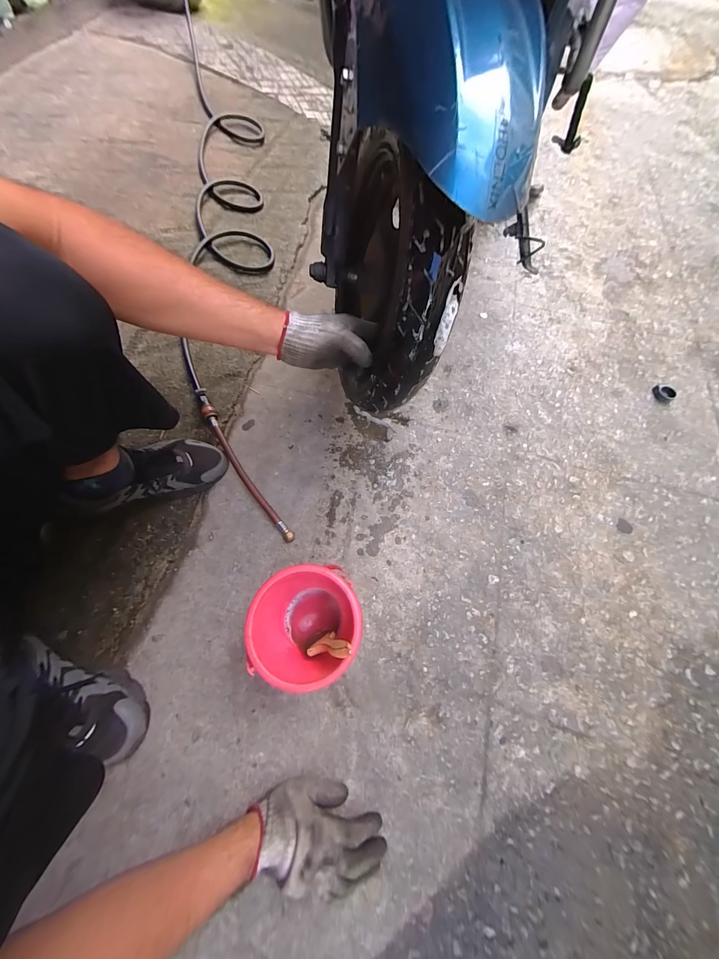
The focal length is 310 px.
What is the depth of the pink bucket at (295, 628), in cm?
45.6
